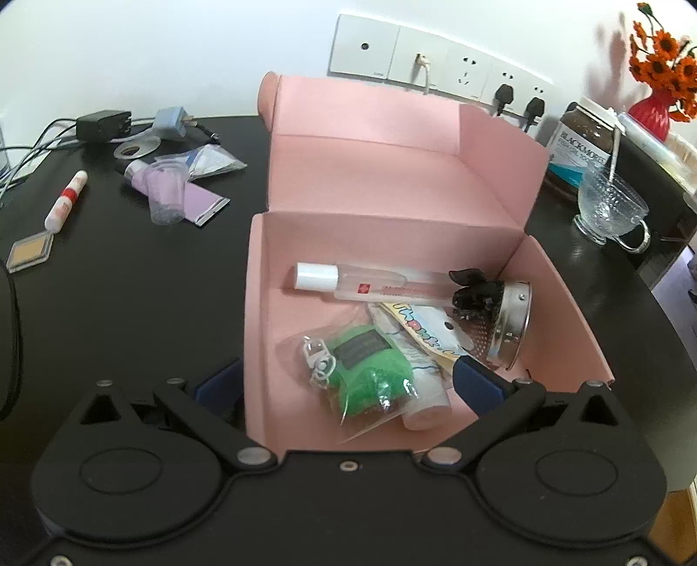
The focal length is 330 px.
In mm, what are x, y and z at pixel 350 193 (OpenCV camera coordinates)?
(1, -52, 184)

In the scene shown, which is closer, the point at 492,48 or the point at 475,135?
the point at 475,135

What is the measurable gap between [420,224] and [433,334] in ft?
0.209

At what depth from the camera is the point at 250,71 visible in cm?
35.1

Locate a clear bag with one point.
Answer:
(366, 370)

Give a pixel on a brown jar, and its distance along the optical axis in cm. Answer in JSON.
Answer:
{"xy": [580, 144], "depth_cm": 34.4}

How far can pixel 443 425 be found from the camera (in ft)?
0.509

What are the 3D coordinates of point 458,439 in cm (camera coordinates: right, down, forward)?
(2.4, 3.4, 6.3)

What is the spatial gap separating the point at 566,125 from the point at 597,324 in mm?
303

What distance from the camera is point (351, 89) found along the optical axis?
22.7 cm

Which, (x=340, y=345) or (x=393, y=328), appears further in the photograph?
(x=393, y=328)

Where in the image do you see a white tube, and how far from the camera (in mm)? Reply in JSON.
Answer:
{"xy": [429, 405], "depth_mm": 141}

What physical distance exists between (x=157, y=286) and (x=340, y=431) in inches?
5.53

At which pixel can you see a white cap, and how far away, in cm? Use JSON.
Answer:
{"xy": [316, 276], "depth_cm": 17.7}

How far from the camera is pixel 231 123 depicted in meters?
0.358

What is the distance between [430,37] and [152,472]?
1.721 feet

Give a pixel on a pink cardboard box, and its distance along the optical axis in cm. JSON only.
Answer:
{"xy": [392, 183], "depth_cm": 20.2}

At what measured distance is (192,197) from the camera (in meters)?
0.237

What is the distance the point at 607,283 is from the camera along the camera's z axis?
293mm

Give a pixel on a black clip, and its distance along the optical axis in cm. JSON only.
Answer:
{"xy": [479, 295], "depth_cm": 19.1}

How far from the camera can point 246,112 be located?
391 millimetres

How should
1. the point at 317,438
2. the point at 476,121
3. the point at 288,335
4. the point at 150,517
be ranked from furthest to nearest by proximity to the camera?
the point at 476,121 > the point at 288,335 > the point at 317,438 > the point at 150,517

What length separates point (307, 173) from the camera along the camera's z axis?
19.4cm
